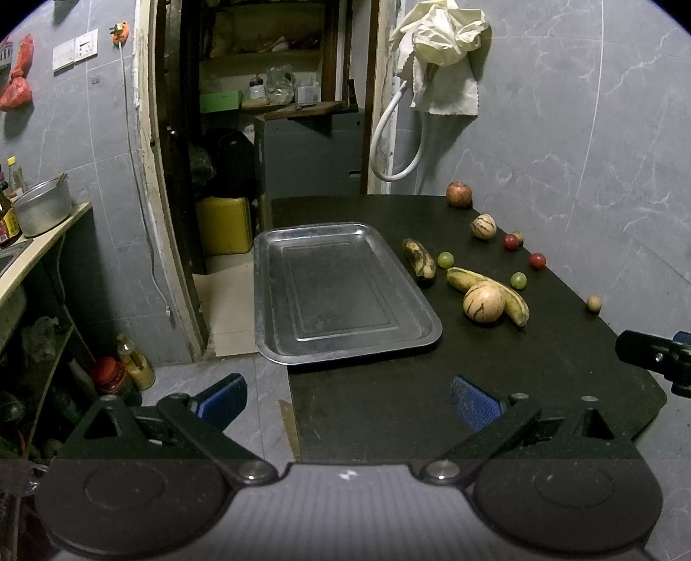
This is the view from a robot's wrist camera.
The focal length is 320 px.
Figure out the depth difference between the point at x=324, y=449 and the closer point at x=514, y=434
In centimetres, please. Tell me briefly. By about 17.3 centimeters.
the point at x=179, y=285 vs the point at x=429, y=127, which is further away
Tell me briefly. The point at x=179, y=285, by depth.
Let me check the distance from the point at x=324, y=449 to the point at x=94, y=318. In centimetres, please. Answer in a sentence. That's roughly 119.9 centimeters.
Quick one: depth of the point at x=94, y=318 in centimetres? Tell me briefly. Roughly 95.0 centimeters from the viewpoint.
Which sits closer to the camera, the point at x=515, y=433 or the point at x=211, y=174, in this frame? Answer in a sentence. It's the point at x=515, y=433.
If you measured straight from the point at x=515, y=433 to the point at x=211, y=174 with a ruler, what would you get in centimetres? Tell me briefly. 188.9 centimeters or so.
